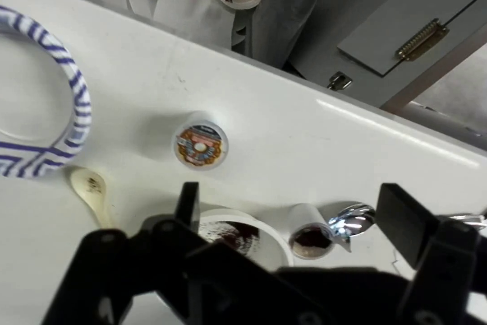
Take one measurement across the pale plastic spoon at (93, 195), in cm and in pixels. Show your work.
Actual size ≈ 2.9 cm
Opposite edges: (84, 202), (106, 187)
Size in the image = √((106 − 84)² + (202 − 187)²) = 27 px
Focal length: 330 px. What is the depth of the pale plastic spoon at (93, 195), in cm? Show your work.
Distance from the camera = focal length × actual size ÷ size in the image = 330 × 2.9 ÷ 27 = 35.4 cm
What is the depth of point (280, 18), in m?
0.586
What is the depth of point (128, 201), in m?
0.375
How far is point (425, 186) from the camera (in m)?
0.371
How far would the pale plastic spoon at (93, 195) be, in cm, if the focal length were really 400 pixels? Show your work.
Distance from the camera = focal length × actual size ÷ size in the image = 400 × 2.9 ÷ 27 = 43.0 cm
